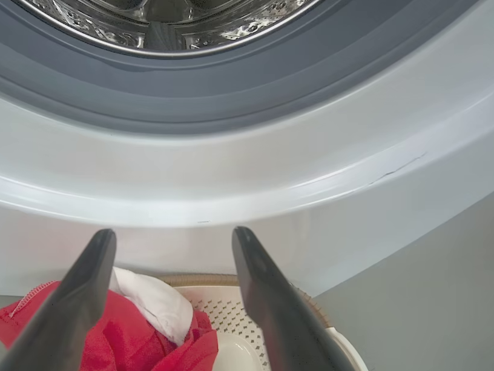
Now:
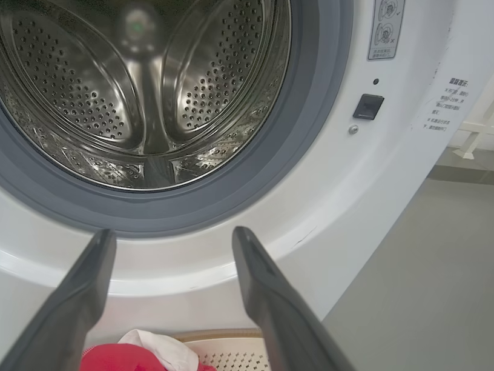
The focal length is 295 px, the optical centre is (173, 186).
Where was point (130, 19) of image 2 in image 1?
out of view
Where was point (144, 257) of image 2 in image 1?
[131, 168]
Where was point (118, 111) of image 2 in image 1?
out of view
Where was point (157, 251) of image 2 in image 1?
[155, 161]
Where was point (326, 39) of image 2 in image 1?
out of view
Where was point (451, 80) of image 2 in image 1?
out of view
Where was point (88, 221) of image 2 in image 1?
[27, 87]
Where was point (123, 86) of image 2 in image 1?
out of view
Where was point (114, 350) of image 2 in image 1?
hidden
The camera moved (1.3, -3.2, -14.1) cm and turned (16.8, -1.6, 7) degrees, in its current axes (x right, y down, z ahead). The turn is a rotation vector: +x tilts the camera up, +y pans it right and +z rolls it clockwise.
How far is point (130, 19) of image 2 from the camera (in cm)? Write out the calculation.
In image 1: out of view, so can't triangulate
Estimated depth: about 49.6 cm
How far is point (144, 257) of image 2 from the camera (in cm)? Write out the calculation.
In image 1: (131, 168)
Lens distortion: small
Without the rotation = (131, 168) rotated by (-16.8, 1.6, -7) degrees = (142, 260)
Disparity in y = 260 - 257 = 3 px, too small to triangulate
Estimated depth: about 34.1 cm
